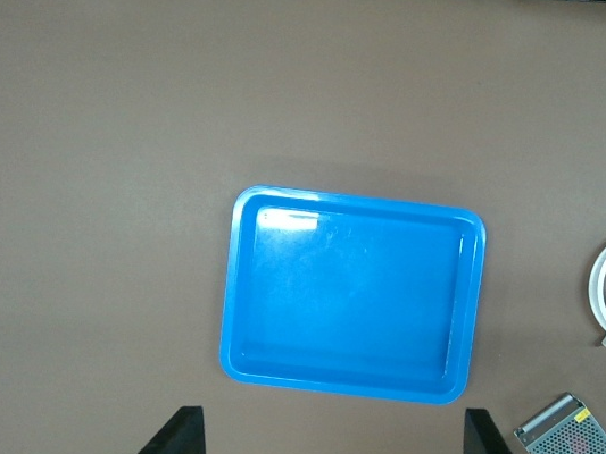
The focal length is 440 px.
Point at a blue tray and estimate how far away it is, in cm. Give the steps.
Pixel: (288, 220)
Edges: (226, 280), (476, 309)
Size in pixels = √((476 − 226)² + (309 − 280)²) = 252 px
Real size ≈ 33.1 cm
Depth = focal length × real size / size in pixels = 440 × 33.1 / 252 = 57.8 cm
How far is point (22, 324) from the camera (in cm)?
60.3
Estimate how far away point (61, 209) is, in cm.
59.6
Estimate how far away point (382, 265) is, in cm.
60.8
